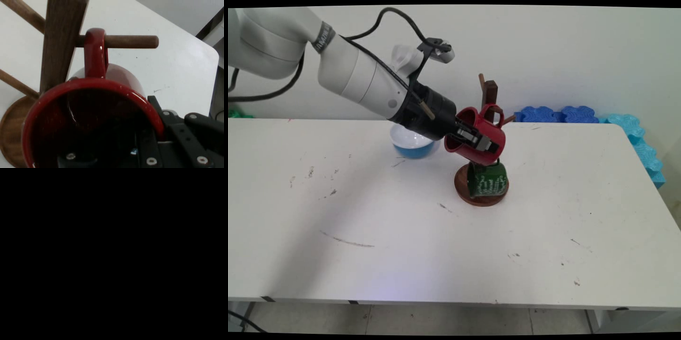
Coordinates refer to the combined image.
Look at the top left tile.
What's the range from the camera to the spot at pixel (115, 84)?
0.13 meters.
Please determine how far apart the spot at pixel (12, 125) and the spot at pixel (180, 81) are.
0.39 meters.
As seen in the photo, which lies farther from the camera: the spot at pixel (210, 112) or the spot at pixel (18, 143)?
The spot at pixel (210, 112).
